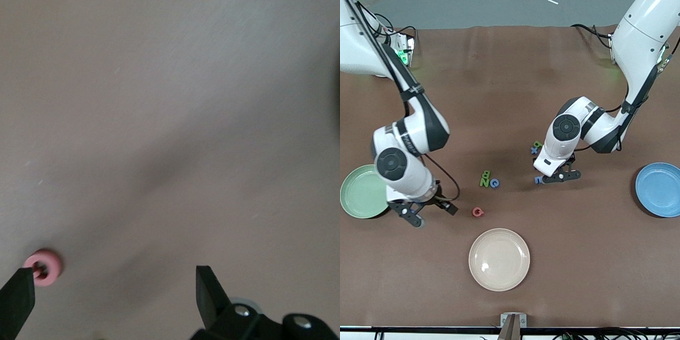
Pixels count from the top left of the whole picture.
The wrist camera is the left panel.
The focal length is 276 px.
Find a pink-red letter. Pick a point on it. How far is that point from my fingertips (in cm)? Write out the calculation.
Where the fingertips would meet: pixel (114, 271), depth ≈ 16.4 cm
Pink-red letter: pixel (43, 267), depth ≈ 26.4 cm
Forward = object depth − fingertip depth = 26.4 − 16.4 = 10.0 cm
Right of the fingertips ≈ -7.5 cm
Down from the fingertips ≈ 3.4 cm
Straight-line distance = √(forward² + right² + down²) = √(10.0² + (-7.5)² + 3.4²) = 13.0 cm
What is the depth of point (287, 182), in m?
0.238
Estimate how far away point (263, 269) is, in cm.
25.2
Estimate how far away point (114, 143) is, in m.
0.242
